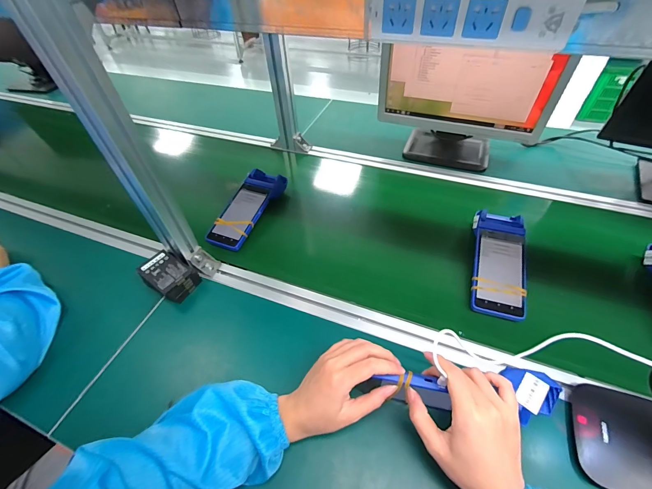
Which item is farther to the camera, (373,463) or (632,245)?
(632,245)

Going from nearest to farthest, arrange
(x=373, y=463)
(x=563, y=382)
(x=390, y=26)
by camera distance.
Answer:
(x=390, y=26) < (x=373, y=463) < (x=563, y=382)

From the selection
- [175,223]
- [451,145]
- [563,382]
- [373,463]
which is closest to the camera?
[373,463]

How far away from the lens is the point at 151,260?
0.560 metres

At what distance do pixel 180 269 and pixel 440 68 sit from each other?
675 mm

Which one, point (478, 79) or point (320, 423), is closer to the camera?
point (320, 423)

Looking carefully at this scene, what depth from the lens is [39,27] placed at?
312mm

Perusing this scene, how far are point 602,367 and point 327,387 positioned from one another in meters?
0.482

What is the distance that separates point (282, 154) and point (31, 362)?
69.2 centimetres

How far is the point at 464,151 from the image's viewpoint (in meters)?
0.798

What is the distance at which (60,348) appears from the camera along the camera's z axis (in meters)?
0.518

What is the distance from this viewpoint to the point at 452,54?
655mm

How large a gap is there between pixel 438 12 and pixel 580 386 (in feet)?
1.629

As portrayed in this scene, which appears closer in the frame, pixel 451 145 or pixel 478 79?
pixel 478 79

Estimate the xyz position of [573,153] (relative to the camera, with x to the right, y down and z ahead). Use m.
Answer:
(0.631, -0.231, 0.797)

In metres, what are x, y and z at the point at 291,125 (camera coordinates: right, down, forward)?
(-0.091, -0.311, 0.818)

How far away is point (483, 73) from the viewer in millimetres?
660

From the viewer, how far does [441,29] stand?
326 millimetres

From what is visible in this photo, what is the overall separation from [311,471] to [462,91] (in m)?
0.770

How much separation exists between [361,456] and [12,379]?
0.516 metres

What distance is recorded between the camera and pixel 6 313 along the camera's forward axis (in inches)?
19.91

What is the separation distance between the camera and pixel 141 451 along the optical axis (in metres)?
0.351

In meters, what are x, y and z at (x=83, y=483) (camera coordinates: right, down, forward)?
(-0.235, 0.232, 0.302)
